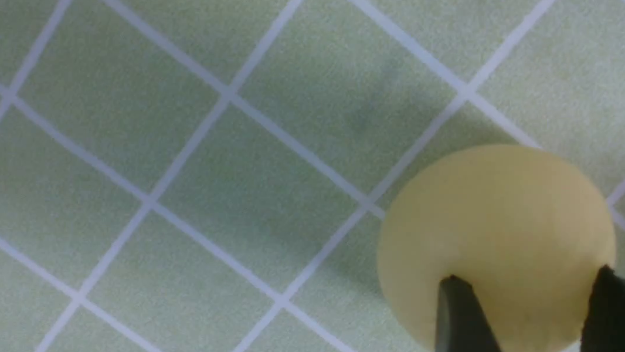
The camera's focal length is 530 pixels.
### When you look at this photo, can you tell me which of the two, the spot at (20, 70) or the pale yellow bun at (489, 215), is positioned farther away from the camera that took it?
the spot at (20, 70)

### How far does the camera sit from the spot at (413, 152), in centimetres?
about 15.0 centimetres

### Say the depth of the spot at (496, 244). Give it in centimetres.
about 10.8 centimetres

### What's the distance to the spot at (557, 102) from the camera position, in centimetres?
about 14.5 centimetres

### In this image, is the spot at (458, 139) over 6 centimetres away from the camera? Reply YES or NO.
YES

